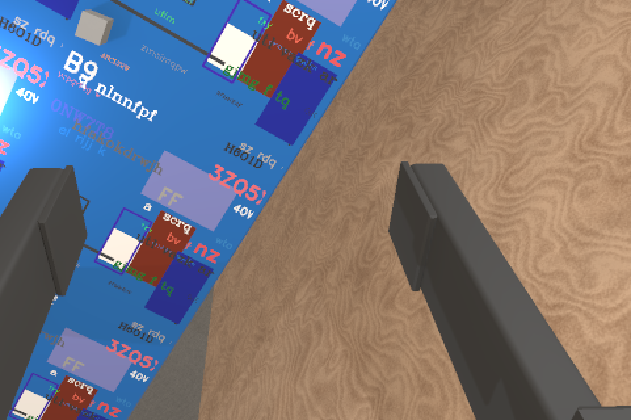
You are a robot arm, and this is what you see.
Should you shift left or right to be lined up with the cube at pixel <93, 26>?
a) right
b) left
b) left
How far are the pincers' tips from point <99, 196>?
a) 8 inches
b) 14 inches
c) 25 inches
b) 14 inches
The cube at pixel <93, 26> — how far ahead of the fingertips along the approach axis?
a) 12 inches
b) 1 inch
c) 5 inches
d) 3 inches
a) 12 inches
how much do i slide the jaws over and up or down so they're lined up on point <403, 352>
a) left: 6 inches, then up: 12 inches
b) left: 6 inches, then down: 12 inches
c) right: 6 inches, then up: 12 inches
d) right: 6 inches, then down: 12 inches
d) right: 6 inches, then down: 12 inches
